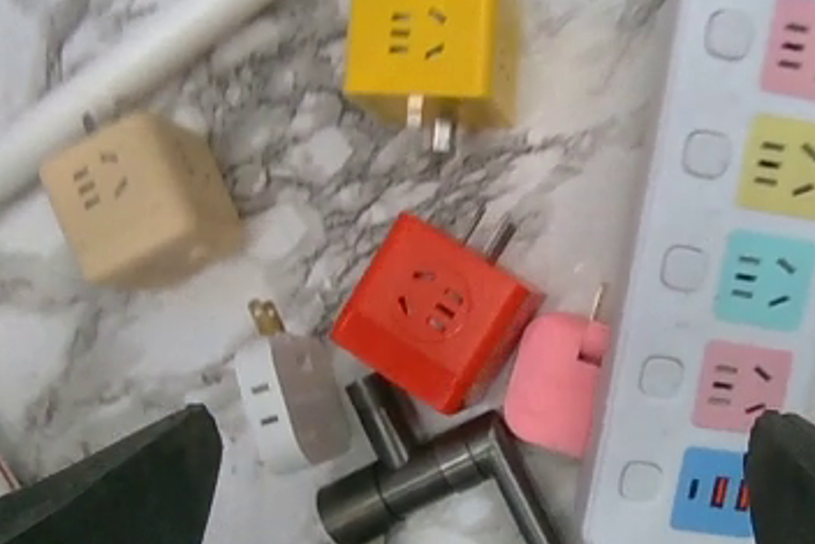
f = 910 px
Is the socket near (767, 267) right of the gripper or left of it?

right

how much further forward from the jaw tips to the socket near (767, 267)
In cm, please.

approximately 14.9 cm

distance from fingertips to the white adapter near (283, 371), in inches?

approximately 9.0 in

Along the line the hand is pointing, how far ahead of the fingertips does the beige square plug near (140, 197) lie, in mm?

approximately 195 mm

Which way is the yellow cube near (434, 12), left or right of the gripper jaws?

left

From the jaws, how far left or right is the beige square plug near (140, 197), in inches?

left 5.9 in

